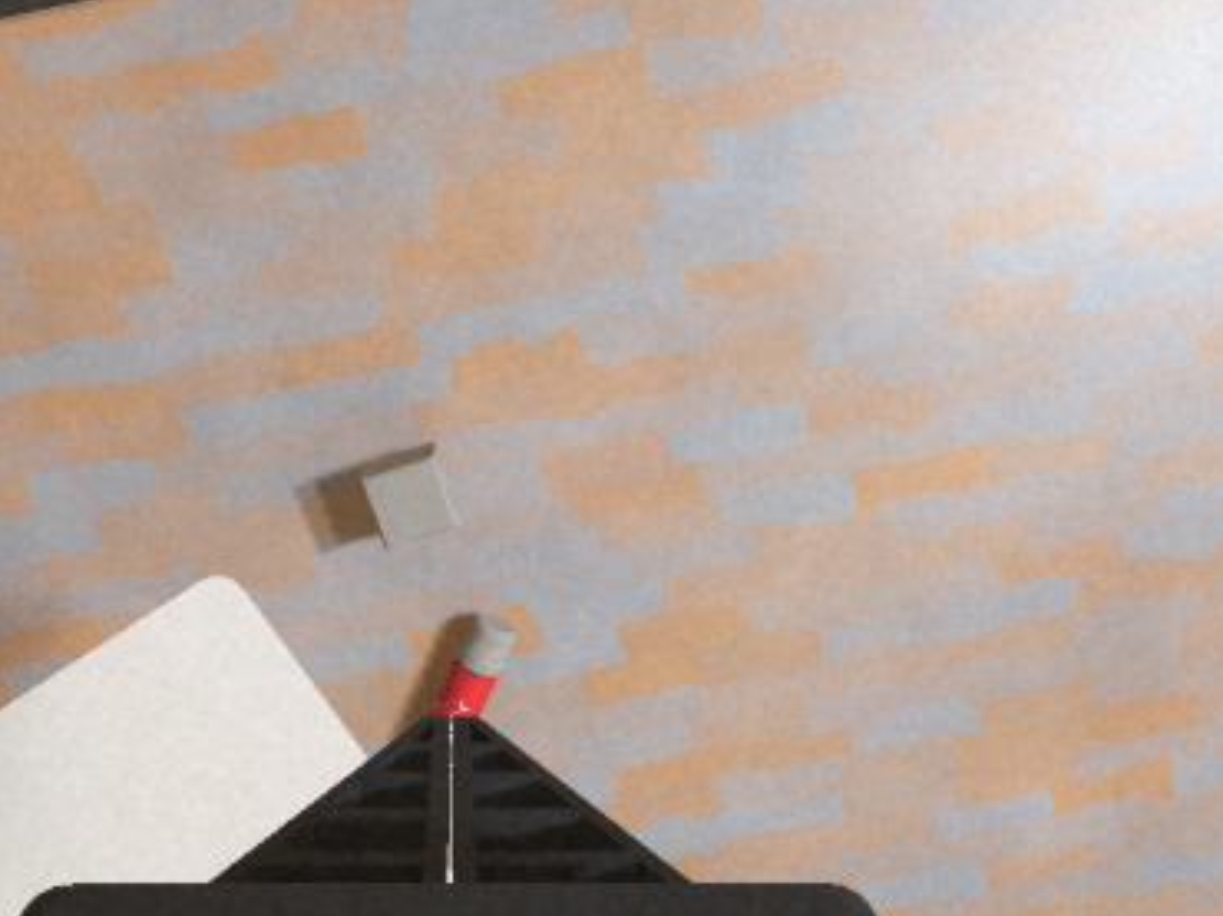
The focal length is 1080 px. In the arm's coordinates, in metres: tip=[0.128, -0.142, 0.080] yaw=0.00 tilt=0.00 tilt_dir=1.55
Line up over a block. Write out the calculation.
Block: at (411, 497)
Going straight down, the gripper lands at: (452, 518)
Error right in the picture ≈ -0.011 m
Error up in the picture ≈ 0.011 m
Picture right, in the arm's axes = (cos(yaw), sin(yaw)) = (cos(0.00), sin(0.00)) = (1.000, 0.000)
Picture up, in the arm's axes = (-sin(yaw), cos(yaw)) = (0.000, 1.000)
Move = error right × picture right + error up × picture up = -0.011 × (1.000, 0.000) + 0.011 × (0.000, 1.000) = (-0.011, 0.011) m
Goal = tip + move = (0.128, -0.142) + (-0.011, 0.011) = (0.117, -0.131) m
Distance to move = √((-0.011)² + 0.011²) = 0.016 m
Lined up before moving (within 0.02 m)? 0.016 < 0.02, so yes
